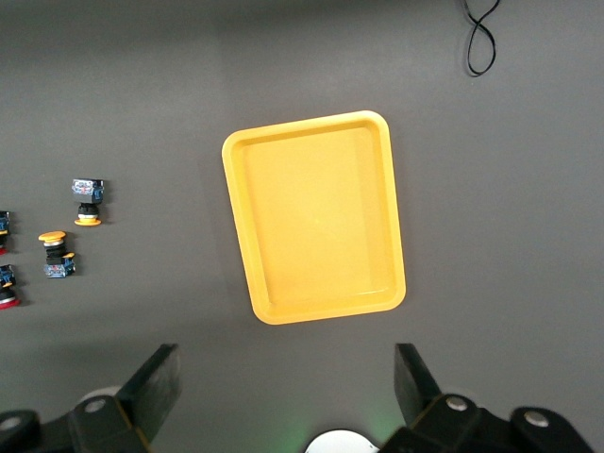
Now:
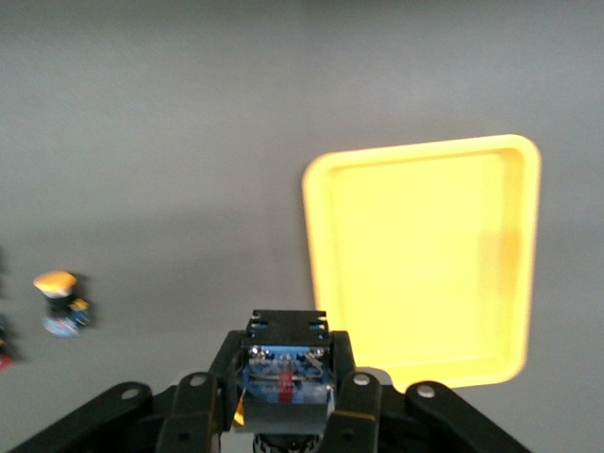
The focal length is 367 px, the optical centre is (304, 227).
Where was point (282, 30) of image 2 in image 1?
[203, 50]
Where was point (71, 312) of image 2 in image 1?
[64, 261]
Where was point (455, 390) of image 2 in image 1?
[362, 324]
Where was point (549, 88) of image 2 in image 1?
[395, 78]
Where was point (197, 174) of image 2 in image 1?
[151, 152]
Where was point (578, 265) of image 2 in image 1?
[443, 213]
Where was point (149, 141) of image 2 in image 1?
[117, 130]
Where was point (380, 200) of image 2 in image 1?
[282, 166]
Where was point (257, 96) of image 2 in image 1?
[189, 95]
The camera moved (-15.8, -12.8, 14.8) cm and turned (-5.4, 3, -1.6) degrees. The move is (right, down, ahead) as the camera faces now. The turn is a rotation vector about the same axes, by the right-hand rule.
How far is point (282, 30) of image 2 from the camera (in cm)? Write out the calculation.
Same point in image 1: (203, 50)
Lens distortion: small
Corrected for the turn = (203, 50) rotated by (5.4, -3, 1.6) degrees = (182, -1)
Disparity in x = 182 - 282 = -100 px
Pixels from centre = 182 - 304 = -122 px
Depth = (focal length · move right - pixels from centre · move ahead) / disparity = (367 · (-15.8) - (-122) · 14.8) / (-100) = (-5798.6 - (-1805.6)) / (-100) = -3993 / (-100) = 39.9 cm
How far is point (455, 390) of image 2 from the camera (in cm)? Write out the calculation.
Same point in image 1: (362, 324)
Lens distortion: small
Corrected for the turn = (362, 324) rotated by (5.4, -3, 1.6) degrees = (339, 289)
Disparity in x = 339 - 455 = -116 px
Pixels from centre = 339 - 304 = 35 px
Depth = (focal length · move right - pixels from centre · move ahead) / disparity = (367 · (-15.8) - 35 · 14.8) / (-116) = (-5798.6 - 518) / (-116) = -6316.6 / (-116) = 54.5 cm
